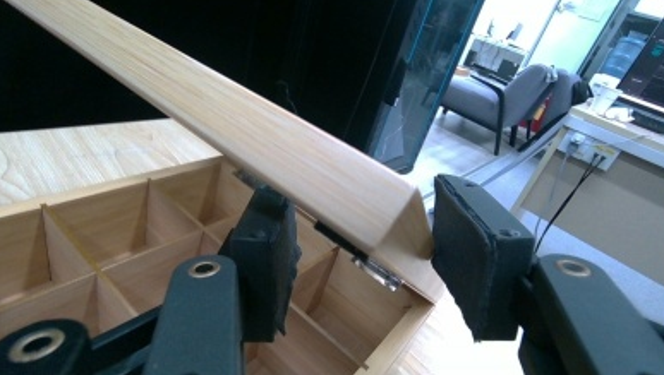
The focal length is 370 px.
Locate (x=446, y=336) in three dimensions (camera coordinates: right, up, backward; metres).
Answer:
(0.104, -0.134, -0.335)

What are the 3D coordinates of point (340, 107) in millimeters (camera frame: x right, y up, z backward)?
(35, 324, -1494)

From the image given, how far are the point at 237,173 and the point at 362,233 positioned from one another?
28.5 centimetres

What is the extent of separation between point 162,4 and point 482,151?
2.844 metres

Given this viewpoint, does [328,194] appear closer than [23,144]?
Yes

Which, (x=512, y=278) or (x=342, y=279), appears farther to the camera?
(x=342, y=279)

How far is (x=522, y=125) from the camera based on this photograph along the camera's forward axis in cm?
386.4

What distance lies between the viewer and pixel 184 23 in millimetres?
1088

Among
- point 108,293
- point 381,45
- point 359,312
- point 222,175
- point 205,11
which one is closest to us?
point 108,293

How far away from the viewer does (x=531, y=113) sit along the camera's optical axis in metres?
3.354

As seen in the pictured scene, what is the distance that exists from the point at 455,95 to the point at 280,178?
3.479m

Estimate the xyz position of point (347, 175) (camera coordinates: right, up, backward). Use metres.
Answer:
(0.003, 0.002, -0.073)

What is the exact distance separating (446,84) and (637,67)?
2.993 ft

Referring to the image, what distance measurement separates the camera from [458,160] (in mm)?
2861

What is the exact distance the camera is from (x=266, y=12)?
1.285 metres

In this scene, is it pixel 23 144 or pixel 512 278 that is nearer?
pixel 512 278

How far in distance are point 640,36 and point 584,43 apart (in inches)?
18.88

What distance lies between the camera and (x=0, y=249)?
0.747ft

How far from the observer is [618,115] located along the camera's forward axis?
140.6cm

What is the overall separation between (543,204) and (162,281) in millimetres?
1542

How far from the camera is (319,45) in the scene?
145.1 centimetres

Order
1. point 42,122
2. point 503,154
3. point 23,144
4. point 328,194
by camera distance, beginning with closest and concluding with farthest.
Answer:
point 328,194, point 23,144, point 42,122, point 503,154

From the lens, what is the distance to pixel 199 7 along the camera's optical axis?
1100 millimetres
